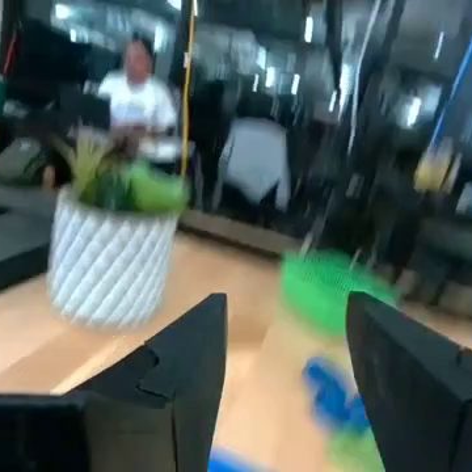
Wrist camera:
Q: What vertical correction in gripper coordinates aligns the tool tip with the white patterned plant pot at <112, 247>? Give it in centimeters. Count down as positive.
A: 10
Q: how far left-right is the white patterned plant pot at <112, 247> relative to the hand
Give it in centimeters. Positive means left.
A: 14
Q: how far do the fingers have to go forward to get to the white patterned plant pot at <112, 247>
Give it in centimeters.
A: 30
